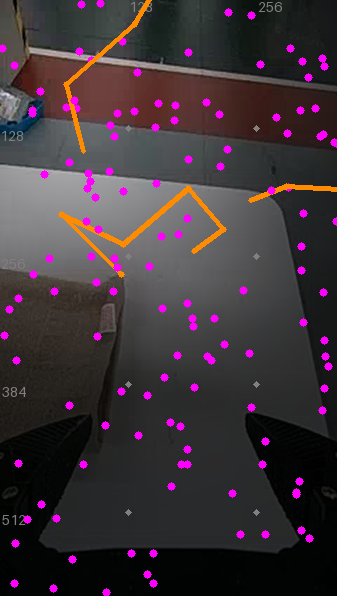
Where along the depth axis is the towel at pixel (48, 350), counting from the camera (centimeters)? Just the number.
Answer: 27.5
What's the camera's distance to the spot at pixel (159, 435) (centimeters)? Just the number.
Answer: 25.2
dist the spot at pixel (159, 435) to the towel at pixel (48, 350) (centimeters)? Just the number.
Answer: 12.2
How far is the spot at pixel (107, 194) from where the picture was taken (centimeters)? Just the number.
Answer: 39.1
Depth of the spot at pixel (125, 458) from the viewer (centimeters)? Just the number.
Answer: 24.1
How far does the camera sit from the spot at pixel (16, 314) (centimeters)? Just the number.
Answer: 29.0
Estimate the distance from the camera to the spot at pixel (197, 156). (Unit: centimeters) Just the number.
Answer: 179.2
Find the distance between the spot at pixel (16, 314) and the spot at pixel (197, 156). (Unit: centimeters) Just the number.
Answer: 174.3
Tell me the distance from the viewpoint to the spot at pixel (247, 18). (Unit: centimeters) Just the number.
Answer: 315.0
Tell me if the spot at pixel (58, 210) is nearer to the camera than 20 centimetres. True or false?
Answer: False.
